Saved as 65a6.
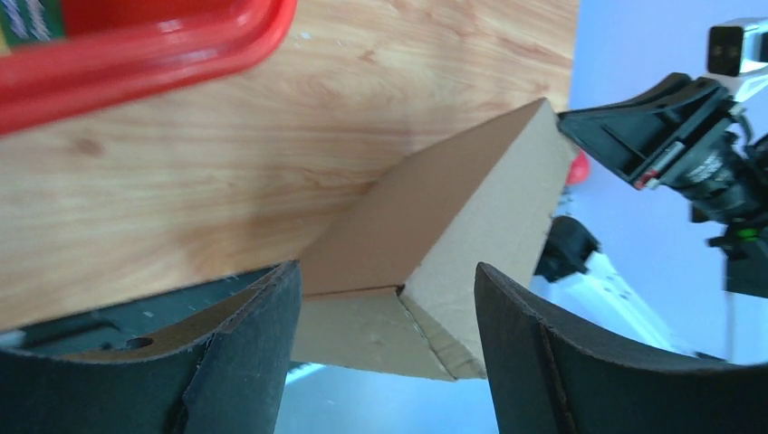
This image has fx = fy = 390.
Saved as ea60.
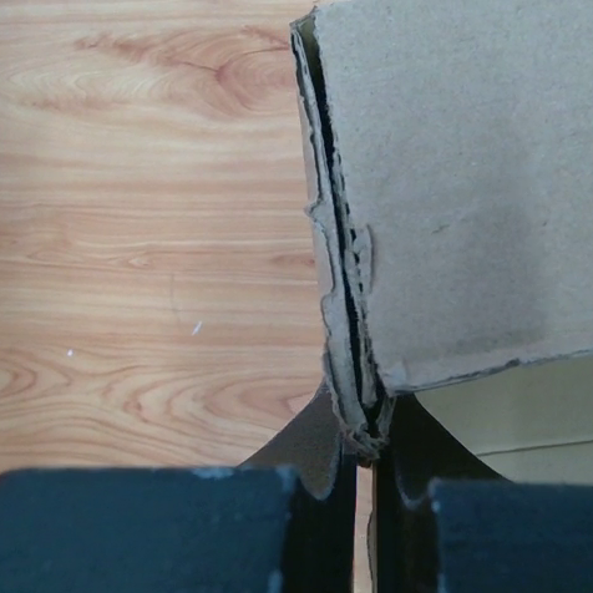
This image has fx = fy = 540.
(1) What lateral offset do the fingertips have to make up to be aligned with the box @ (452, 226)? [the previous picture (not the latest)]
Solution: About 35 millimeters to the right.
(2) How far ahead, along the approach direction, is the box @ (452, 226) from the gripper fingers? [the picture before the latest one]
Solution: Something like 51 millimeters.
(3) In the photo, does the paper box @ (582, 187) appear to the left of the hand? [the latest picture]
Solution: Nope.
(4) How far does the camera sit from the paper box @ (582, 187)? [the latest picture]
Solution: Depth: 68 millimeters.
